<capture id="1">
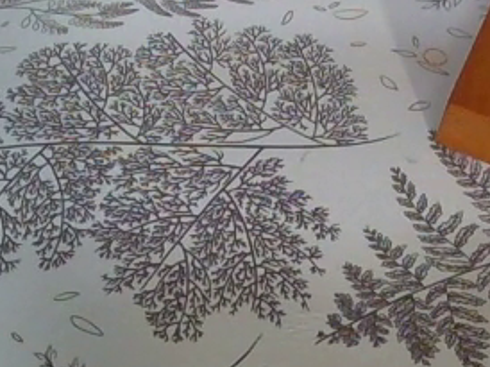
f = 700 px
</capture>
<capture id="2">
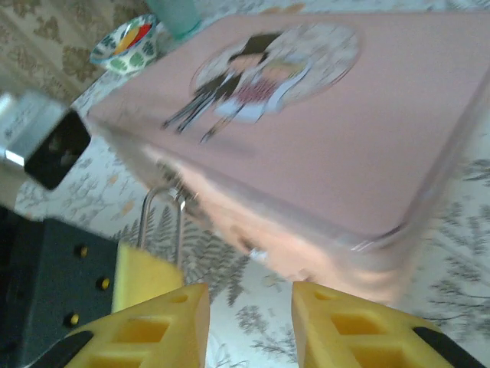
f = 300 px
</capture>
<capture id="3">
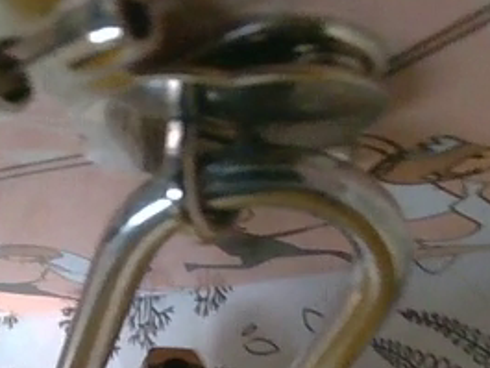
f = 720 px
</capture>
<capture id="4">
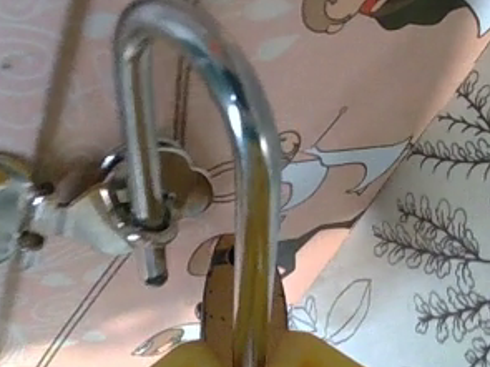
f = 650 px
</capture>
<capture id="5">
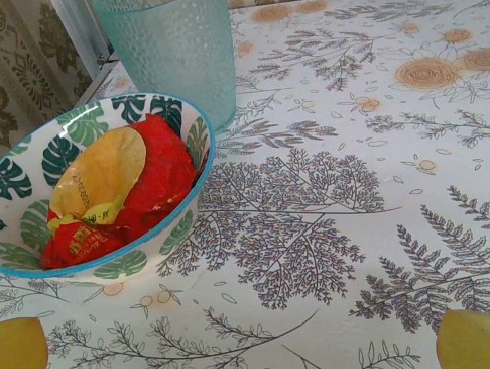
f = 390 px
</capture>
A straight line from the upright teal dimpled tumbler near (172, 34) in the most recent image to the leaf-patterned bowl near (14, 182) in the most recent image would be 117 mm long.
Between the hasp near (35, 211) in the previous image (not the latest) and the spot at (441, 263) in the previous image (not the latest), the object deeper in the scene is the spot at (441, 263) in the previous image (not the latest).
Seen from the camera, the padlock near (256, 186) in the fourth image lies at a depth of 68 mm.
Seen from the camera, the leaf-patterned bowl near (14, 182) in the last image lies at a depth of 207 mm.
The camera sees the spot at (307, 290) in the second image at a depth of 82 mm.
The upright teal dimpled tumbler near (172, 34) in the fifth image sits 212 mm from the camera.
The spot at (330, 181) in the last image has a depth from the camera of 226 mm.
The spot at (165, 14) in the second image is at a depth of 488 mm.
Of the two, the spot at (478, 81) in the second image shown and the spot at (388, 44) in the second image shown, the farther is the spot at (388, 44) in the second image shown.
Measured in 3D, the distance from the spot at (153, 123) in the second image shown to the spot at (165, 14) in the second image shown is 390 mm.
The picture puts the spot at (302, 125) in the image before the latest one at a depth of 99 mm.
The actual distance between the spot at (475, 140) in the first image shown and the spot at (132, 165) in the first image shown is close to 95 mm.
